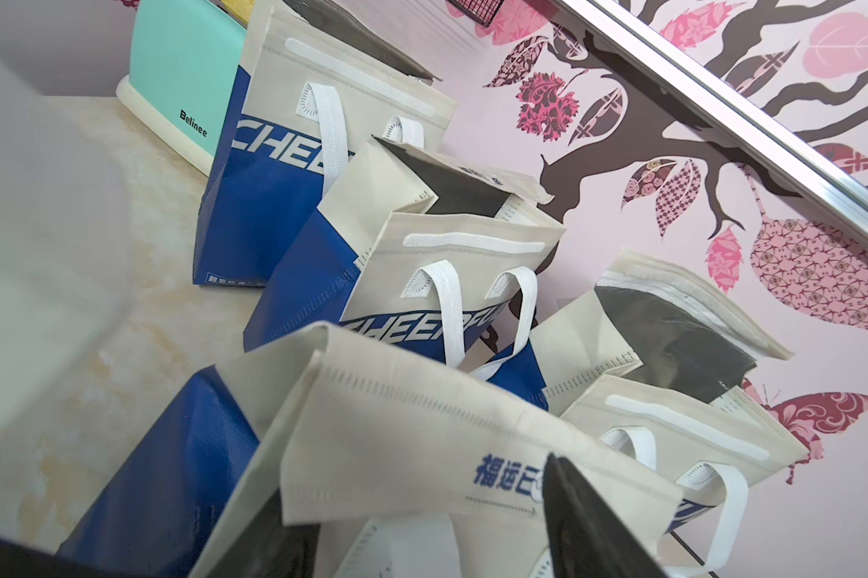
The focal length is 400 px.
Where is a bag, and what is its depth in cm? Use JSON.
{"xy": [424, 238], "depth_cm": 26.3}
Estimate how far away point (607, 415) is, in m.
0.270
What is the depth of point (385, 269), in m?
0.267
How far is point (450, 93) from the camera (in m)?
0.595
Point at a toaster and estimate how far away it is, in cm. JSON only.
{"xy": [189, 35], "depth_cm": 46.9}
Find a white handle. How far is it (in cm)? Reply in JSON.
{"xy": [525, 277], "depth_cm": 31.9}
